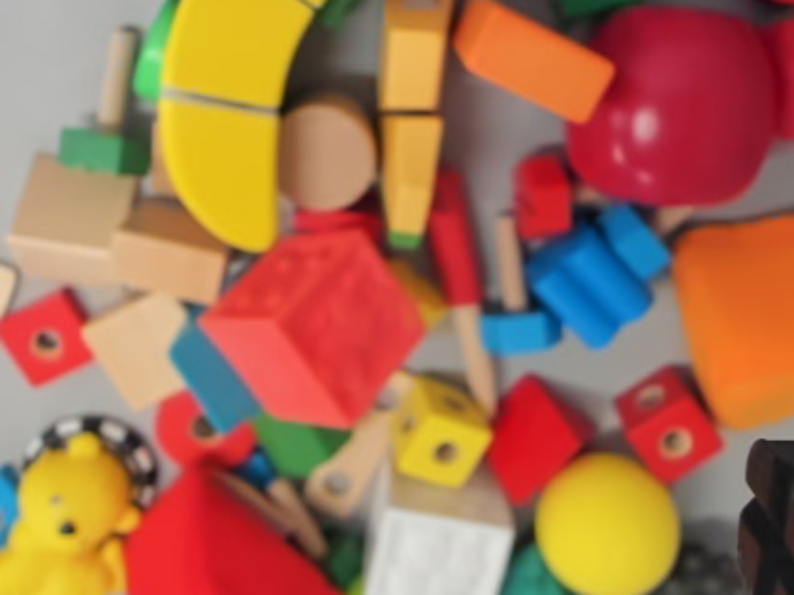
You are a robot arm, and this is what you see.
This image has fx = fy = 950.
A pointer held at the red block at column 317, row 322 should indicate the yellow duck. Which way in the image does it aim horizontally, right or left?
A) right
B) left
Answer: B) left
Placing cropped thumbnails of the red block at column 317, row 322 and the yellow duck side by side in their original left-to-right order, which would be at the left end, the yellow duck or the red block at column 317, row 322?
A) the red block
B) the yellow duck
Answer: B) the yellow duck
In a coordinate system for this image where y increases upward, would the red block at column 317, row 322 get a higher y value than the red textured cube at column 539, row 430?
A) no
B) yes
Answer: B) yes
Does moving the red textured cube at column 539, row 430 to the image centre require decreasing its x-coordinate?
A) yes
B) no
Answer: A) yes
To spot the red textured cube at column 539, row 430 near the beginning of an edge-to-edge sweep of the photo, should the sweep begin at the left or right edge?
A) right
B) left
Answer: A) right
